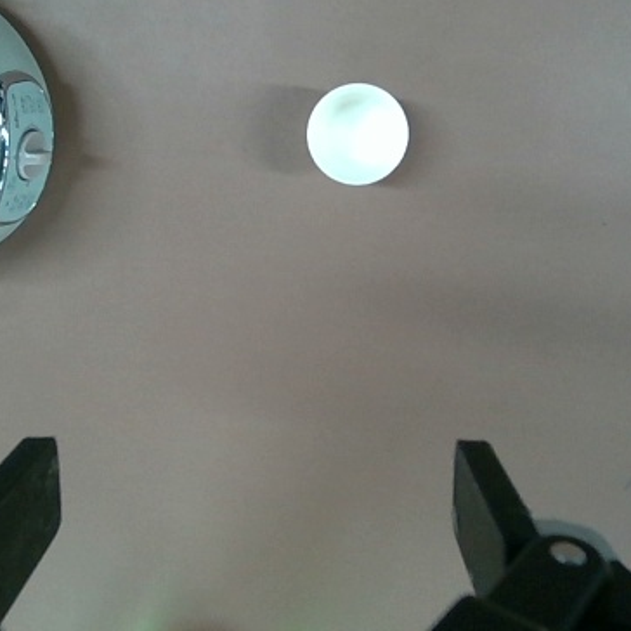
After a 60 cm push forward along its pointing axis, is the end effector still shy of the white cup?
No
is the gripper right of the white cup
No
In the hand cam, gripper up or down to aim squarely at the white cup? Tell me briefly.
Looks like up.
